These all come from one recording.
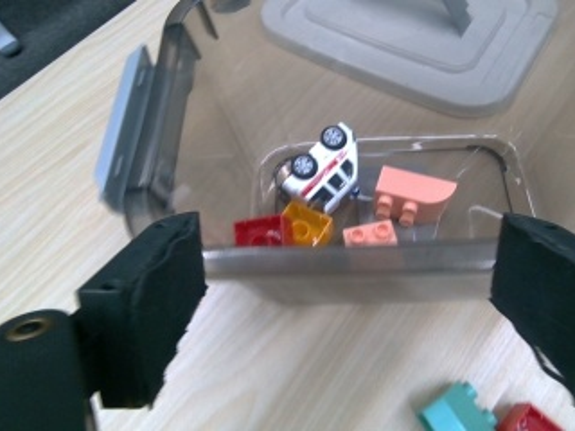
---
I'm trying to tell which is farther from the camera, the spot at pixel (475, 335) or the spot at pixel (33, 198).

the spot at pixel (33, 198)

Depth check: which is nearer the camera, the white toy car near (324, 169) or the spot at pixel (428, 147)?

the white toy car near (324, 169)

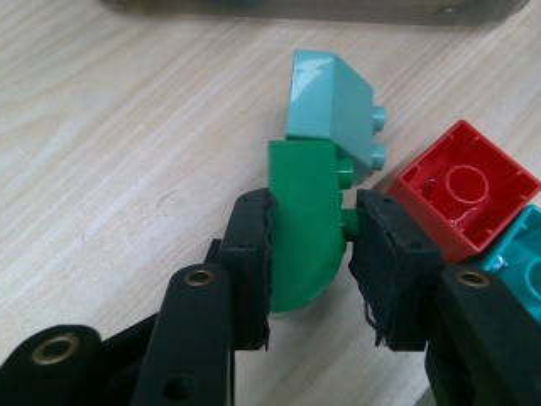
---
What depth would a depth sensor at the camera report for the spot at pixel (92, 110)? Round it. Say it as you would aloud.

six inches

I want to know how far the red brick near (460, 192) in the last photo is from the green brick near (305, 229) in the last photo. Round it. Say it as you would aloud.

two inches

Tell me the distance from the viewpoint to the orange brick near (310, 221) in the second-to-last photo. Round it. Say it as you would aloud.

ten inches

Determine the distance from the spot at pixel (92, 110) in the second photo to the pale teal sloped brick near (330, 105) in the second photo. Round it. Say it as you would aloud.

four inches

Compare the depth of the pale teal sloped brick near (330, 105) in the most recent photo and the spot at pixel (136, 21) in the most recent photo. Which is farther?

the spot at pixel (136, 21) in the most recent photo

